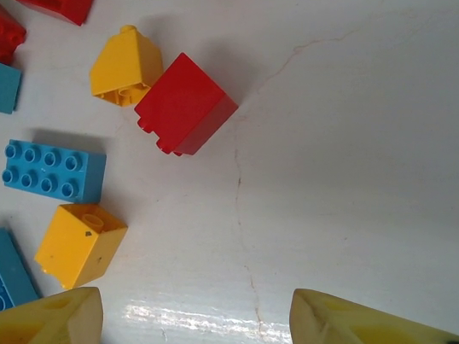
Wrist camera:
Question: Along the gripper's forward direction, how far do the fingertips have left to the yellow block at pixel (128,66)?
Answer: about 11.5 cm

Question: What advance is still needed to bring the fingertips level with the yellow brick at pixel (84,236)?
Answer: about 8.3 cm

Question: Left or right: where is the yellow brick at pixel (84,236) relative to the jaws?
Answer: left

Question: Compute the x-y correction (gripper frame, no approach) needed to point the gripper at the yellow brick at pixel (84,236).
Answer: left: 6.1 cm, down: 3.6 cm

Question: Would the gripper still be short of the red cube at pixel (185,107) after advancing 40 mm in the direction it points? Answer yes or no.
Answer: yes

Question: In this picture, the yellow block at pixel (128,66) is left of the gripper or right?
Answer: left

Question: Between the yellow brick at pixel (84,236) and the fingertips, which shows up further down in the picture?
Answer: the fingertips

